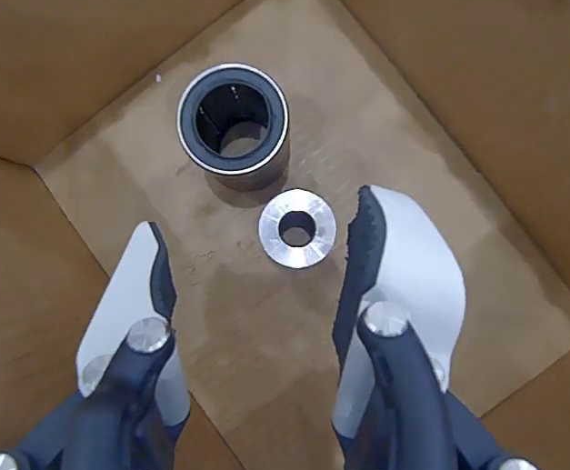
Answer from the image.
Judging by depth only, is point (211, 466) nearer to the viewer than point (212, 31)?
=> yes
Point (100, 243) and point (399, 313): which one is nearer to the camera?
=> point (399, 313)
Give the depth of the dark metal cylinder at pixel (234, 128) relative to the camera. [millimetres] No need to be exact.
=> about 245 mm
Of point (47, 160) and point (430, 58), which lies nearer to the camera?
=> point (430, 58)
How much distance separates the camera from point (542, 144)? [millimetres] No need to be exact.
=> about 187 mm
